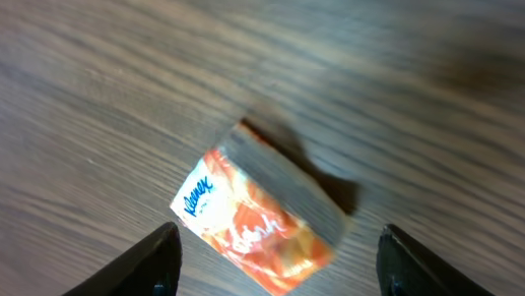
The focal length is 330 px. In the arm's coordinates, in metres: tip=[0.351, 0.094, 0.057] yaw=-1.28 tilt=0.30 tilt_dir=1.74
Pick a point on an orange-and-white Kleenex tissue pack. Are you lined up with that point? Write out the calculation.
Orange-and-white Kleenex tissue pack: at (256, 208)
Spot straight below the gripper: (320, 144)
Gap right in the image ≈ -0.020 m
Gap up in the image ≈ -0.018 m
Image right, in the arm's axes = (cos(yaw), sin(yaw)) = (cos(-1.28), sin(-1.28)) = (0.287, -0.958)
Image up, in the arm's axes = (-sin(yaw), cos(yaw)) = (0.958, 0.287)
Move = gap right × image right + gap up × image up = -0.020 × (0.287, -0.958) + (-0.018) × (0.958, 0.287) = (-0.023, 0.014) m
New position = tip + move = (0.351, 0.094) + (-0.023, 0.014) = (0.328, 0.108) m
Distance to move = √((-0.023)² + 0.014²) = 0.027 m
Lined up (within 0.02 m)? 0.027 ≥ 0.02, so no
